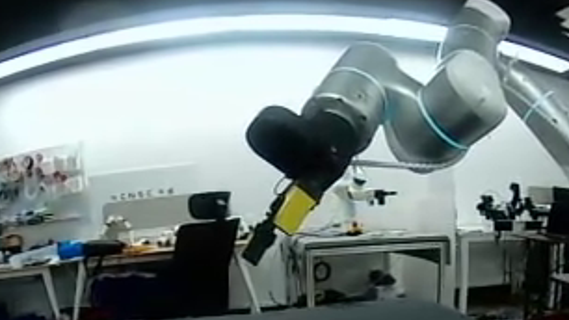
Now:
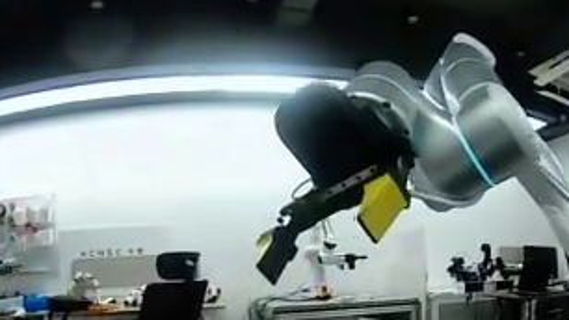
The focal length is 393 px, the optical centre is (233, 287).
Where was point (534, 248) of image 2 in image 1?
[563, 190]
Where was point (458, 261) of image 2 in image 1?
[487, 199]
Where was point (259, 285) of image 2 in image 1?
hidden
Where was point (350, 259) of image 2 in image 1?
[380, 195]
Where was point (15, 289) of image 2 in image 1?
[49, 237]
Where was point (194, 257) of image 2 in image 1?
[225, 196]
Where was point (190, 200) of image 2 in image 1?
[218, 138]
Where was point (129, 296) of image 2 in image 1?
[162, 237]
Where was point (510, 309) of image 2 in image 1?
[538, 251]
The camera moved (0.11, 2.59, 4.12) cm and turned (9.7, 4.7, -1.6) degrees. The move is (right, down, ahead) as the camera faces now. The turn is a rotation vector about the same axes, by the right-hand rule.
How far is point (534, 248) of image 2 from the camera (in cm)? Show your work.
Match in image 1: (563, 190)
Lens distortion: too large to triangulate
Depth ≈ 312.5 cm
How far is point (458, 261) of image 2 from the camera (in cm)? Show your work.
Match in image 1: (487, 199)
Lens distortion: too large to triangulate
Depth ≈ 275.4 cm
